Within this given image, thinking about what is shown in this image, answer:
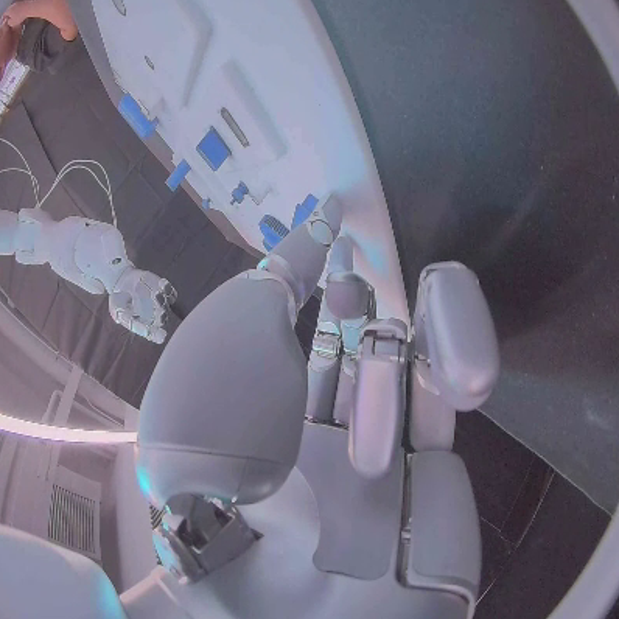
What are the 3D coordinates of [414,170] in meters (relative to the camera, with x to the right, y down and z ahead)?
(0.045, -0.046, 0.074)

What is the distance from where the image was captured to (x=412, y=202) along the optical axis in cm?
8.8

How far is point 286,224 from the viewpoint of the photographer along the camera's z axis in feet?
0.65

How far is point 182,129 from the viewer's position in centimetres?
18.1

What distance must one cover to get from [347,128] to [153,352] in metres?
1.61

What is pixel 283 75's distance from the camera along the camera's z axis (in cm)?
6.8

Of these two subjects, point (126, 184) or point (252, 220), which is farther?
point (126, 184)

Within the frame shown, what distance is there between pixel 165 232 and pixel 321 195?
1140 millimetres

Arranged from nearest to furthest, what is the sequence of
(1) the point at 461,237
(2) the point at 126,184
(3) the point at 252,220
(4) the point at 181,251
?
1. (1) the point at 461,237
2. (3) the point at 252,220
3. (2) the point at 126,184
4. (4) the point at 181,251

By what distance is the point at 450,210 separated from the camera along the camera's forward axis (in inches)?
2.95

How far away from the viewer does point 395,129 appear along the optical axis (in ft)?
0.22

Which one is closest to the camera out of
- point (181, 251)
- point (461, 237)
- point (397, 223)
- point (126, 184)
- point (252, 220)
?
point (461, 237)

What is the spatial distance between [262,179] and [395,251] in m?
0.12

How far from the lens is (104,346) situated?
0.95 m

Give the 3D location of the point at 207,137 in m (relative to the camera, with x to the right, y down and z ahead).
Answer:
(-0.073, -0.101, 0.122)

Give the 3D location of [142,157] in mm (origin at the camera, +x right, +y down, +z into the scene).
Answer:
(-803, -590, 711)

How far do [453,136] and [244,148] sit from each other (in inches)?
4.79

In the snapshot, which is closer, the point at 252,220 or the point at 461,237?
the point at 461,237

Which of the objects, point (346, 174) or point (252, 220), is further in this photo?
point (252, 220)

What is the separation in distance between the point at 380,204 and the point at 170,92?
0.652ft

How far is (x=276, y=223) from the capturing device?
8.04 inches

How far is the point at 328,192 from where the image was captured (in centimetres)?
11.7

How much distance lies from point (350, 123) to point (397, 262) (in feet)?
0.25
